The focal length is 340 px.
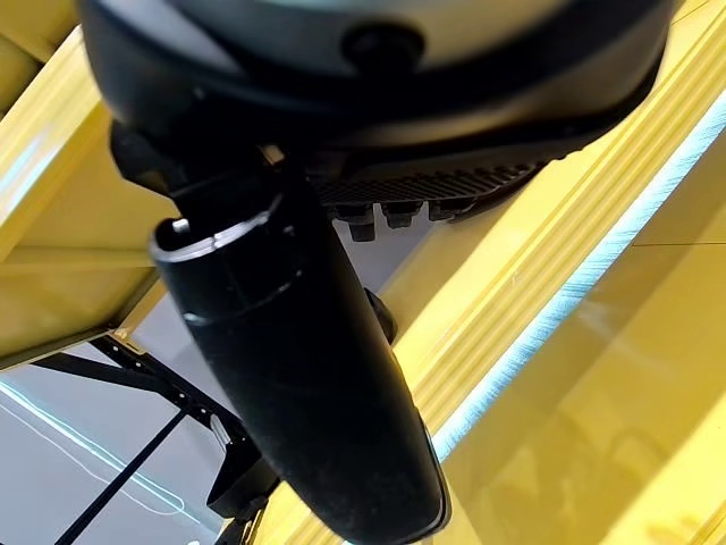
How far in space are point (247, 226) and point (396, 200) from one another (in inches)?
1.52

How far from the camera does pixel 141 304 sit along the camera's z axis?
0.735 meters

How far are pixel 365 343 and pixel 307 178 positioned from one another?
0.030 metres

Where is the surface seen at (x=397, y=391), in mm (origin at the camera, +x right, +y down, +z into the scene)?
(6, 20, 63)

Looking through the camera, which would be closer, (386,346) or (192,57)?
(192,57)

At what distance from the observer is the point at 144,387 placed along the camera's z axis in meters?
0.730

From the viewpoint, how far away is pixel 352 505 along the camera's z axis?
0.064 meters

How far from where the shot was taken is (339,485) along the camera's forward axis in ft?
0.202

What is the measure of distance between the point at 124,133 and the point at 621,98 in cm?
7.6

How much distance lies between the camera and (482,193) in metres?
0.077

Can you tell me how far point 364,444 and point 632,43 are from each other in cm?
7.0

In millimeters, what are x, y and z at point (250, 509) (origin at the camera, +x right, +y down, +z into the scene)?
(-145, 285, 434)

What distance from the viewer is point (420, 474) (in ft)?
0.220

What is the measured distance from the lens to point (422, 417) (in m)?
0.248

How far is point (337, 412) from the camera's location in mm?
57

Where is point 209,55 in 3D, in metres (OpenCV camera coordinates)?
(-0.019, -0.027, 0.041)

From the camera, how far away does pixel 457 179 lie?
0.067m

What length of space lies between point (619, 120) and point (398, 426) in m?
0.065

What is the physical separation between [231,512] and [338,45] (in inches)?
21.35
